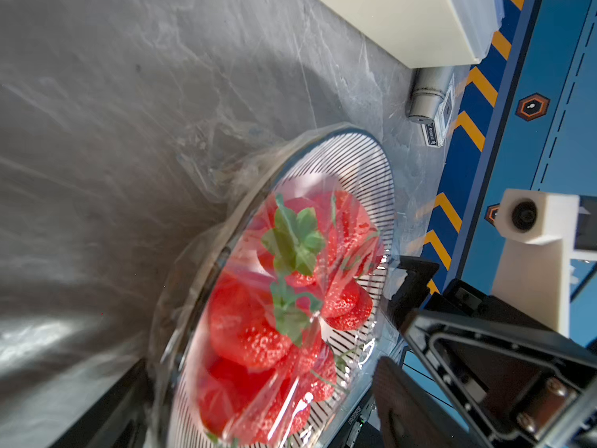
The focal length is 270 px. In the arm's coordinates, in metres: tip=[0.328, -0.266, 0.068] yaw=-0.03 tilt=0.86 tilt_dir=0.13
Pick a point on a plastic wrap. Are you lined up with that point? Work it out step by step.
Plastic wrap: at (267, 403)
Going straight down, the gripper lands at: (254, 362)
Offset right in the image ~ 0.003 m
Offset up in the image ~ -0.020 m
Image right, in the arm's axes = (cos(yaw), sin(yaw)) = (cos(-0.03), sin(-0.03)) = (1.000, -0.030)
Image up, in the arm's axes = (-sin(yaw), cos(yaw)) = (0.030, 1.000)
Move = offset right * image right + offset up * image up = 0.003 * (1.000, -0.030) + (-0.020) * (0.030, 1.000) = (0.002, -0.020) m
New position = tip + move = (0.328, -0.266) + (0.002, -0.020) = (0.330, -0.286) m
Length of the move = sqrt(0.002**2 + (-0.020)**2) = 0.02010 m
Lined up (within 0.02 m)? 0.02010 >= 0.02, so no
